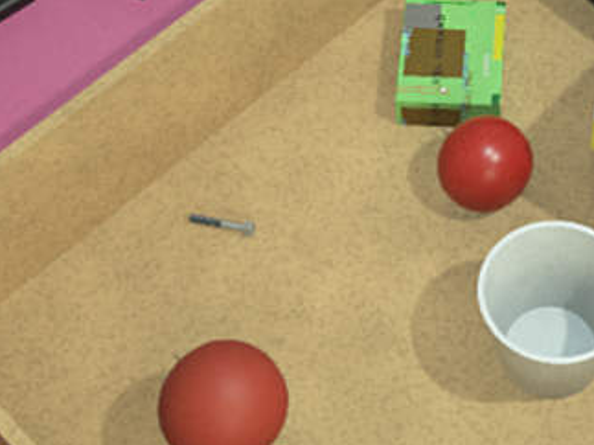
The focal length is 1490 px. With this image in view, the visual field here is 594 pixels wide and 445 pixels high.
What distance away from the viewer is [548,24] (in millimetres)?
1012

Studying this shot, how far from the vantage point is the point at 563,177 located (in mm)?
951

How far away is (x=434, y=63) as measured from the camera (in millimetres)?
968

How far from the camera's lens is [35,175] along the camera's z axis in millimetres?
885

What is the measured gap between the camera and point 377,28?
1024 millimetres

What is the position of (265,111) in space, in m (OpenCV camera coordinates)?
(-0.021, -0.074, 0.999)

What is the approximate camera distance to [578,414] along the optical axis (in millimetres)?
872

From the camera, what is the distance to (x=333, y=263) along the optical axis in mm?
938

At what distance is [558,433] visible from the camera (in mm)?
868

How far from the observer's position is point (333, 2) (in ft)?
3.252
